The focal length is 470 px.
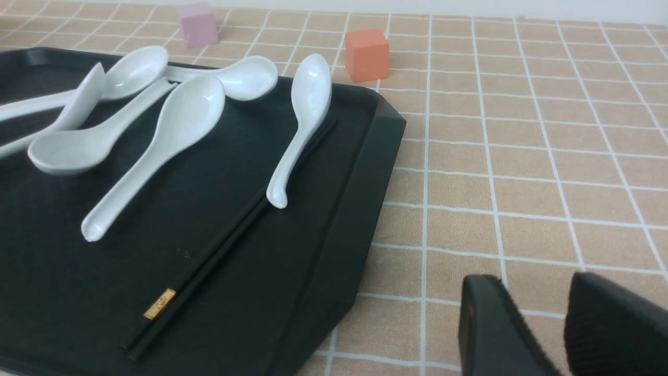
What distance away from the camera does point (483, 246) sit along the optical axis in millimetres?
291

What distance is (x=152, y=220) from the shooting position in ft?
1.00

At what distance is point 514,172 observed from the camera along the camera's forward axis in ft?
1.12

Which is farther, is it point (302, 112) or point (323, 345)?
point (302, 112)

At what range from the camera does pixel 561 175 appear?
338 millimetres

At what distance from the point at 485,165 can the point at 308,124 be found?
0.13 m

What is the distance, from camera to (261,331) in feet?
0.81

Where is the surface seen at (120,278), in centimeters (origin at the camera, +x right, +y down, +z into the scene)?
(-12.3, 5.0, 27.3)

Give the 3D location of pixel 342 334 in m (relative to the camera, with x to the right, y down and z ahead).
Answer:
(0.004, 0.075, 0.248)

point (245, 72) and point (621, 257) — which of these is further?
point (245, 72)

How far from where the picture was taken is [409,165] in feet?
1.14

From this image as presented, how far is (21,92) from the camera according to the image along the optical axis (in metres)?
0.42

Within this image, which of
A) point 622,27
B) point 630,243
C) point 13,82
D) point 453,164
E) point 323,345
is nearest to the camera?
point 323,345

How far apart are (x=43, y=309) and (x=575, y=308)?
0.858 ft

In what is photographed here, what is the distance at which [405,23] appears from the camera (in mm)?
525

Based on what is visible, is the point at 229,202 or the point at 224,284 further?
the point at 229,202

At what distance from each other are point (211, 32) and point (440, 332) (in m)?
0.38

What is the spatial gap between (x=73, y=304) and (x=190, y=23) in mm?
310

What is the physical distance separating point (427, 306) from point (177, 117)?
0.741 ft

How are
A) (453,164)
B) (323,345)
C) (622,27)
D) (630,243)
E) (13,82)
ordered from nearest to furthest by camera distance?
(323,345), (630,243), (453,164), (13,82), (622,27)

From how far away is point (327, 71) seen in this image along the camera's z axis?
0.38 meters

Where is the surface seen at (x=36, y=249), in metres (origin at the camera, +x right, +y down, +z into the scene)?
(-0.180, 0.035, 0.288)

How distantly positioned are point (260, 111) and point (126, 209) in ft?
0.44
